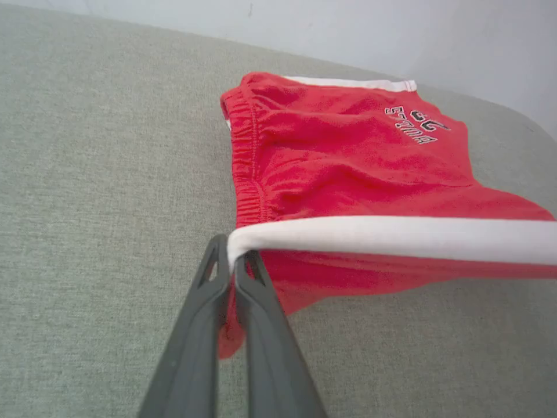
**In this picture, how far from the camera is the point at column 427, row 364? Use a full sentence.**
The photo places the point at column 427, row 364 at a depth of 7.4 inches.

**Of the point at column 303, row 155 and the point at column 473, row 247, which has the smaller depth? Use a full sentence.**
Between the point at column 303, row 155 and the point at column 473, row 247, the one that comes first in depth is the point at column 473, row 247.

**How far is the point at column 213, row 150 from where the picture was taken? Use a full sentence.**
From where the picture was taken, the point at column 213, row 150 is about 8.8 inches away.

**Depth reading at the point at column 28, row 211? Use a full sentence.**
The estimated depth of the point at column 28, row 211 from the camera is 6.1 inches.

**How far is the point at column 473, row 247 from the point at column 213, row 150? Reply in plain English.**
Straight-line distance, the point at column 473, row 247 to the point at column 213, row 150: 7.1 inches.

**Checking: how far is the point at column 184, row 119 from my camera right now? Use a full sentence.**
In camera coordinates, the point at column 184, row 119 has a depth of 9.3 inches.

**What's the camera depth reading for the point at column 398, row 179? Use a full sentence.**
Seen from the camera, the point at column 398, row 179 lies at a depth of 9.0 inches.

